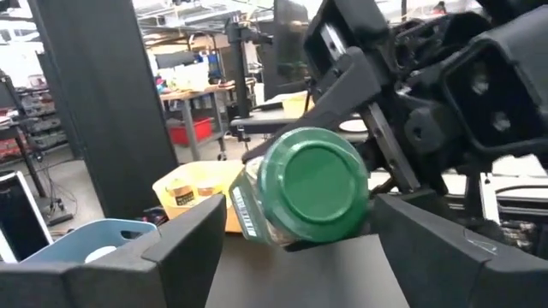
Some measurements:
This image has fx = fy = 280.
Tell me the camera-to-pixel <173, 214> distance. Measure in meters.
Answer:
0.69 m
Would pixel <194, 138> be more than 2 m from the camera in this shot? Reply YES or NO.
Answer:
YES
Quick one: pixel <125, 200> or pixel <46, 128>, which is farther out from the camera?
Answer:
Pixel <46, 128>
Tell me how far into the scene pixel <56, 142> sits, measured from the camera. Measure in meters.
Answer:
4.53 m
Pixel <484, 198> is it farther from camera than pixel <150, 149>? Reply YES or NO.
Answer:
NO
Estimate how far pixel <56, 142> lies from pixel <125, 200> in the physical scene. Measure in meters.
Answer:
3.85 m
